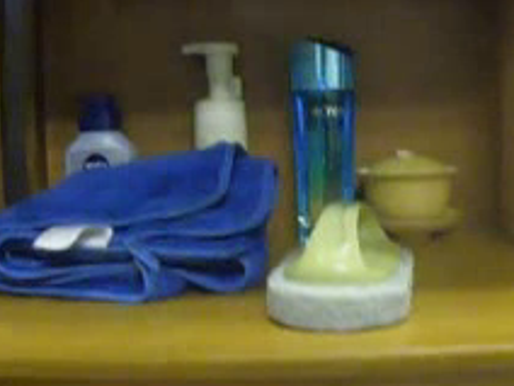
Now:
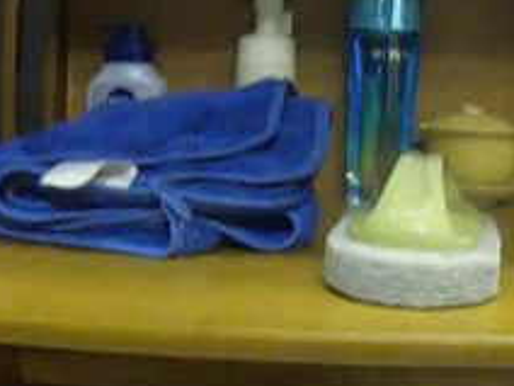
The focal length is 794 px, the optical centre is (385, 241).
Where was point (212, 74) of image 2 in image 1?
[174, 136]
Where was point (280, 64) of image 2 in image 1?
[231, 125]
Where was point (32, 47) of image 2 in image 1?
[14, 117]
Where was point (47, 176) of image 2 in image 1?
[38, 240]
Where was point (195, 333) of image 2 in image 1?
[164, 360]
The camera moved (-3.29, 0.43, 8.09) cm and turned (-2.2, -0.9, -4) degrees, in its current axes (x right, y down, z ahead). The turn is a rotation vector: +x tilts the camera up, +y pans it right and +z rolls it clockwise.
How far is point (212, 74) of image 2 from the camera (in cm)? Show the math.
Match in image 1: (174, 136)
Lens distortion: too large to triangulate
Depth by eye: about 61.2 cm
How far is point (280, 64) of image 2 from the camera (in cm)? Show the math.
Match in image 1: (231, 125)
Lens distortion: too large to triangulate
Depth by eye: about 57.8 cm
